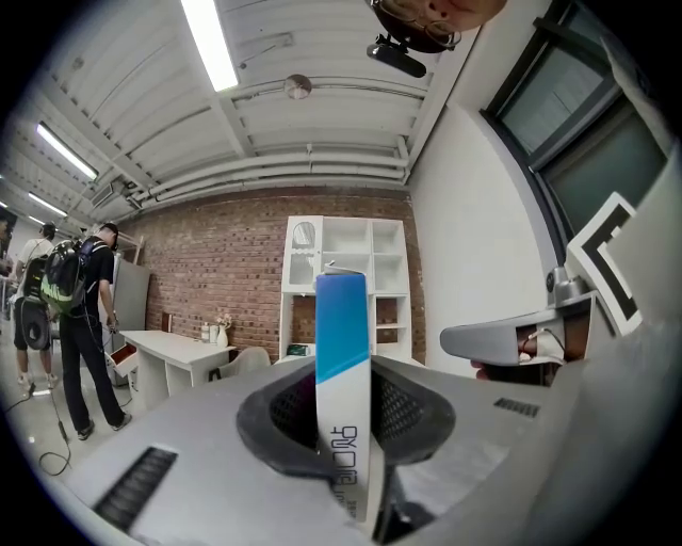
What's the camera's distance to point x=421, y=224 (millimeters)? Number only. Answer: 1612
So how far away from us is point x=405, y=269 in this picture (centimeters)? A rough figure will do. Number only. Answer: 129
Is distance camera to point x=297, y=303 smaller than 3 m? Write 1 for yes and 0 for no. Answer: 1
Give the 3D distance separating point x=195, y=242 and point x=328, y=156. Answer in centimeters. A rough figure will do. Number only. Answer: 185
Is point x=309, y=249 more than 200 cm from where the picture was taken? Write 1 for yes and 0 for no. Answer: 0
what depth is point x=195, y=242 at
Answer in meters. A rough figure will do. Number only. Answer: 1.55
